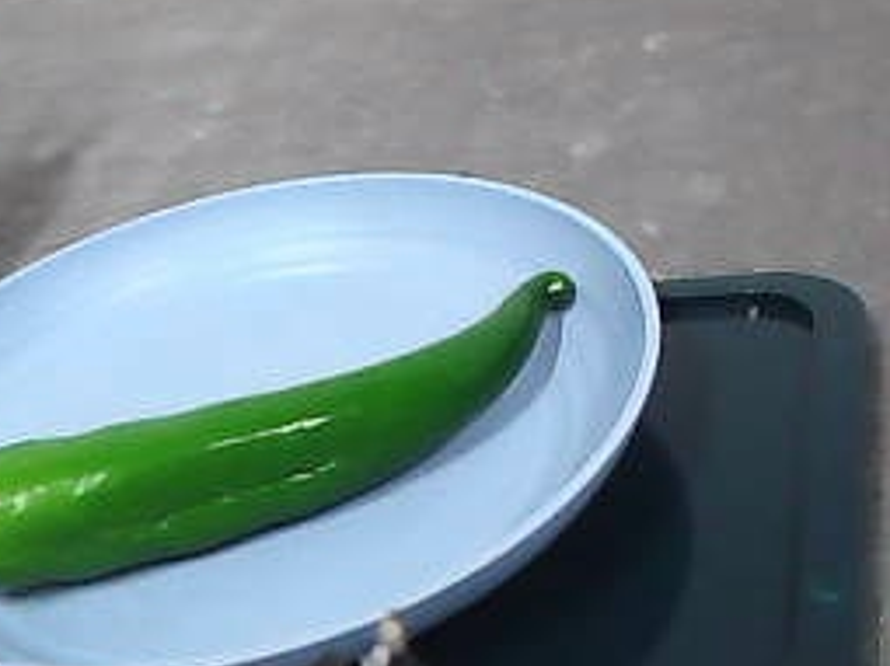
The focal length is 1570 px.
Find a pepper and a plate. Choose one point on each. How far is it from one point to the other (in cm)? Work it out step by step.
Pepper: pixel (228, 451), depth ≈ 33.8 cm
Plate: pixel (127, 343), depth ≈ 42.9 cm
Gap across the image ≈ 4.4 cm
Depth gap = 42.9 - 33.8 = 9.1 cm
Straight-line distance = √(gap across the image² + depth gap²) = √(4.4² + 9.1²) = 10.1 cm
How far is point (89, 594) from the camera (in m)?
0.346
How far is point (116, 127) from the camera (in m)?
0.602
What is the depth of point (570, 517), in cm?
30.8
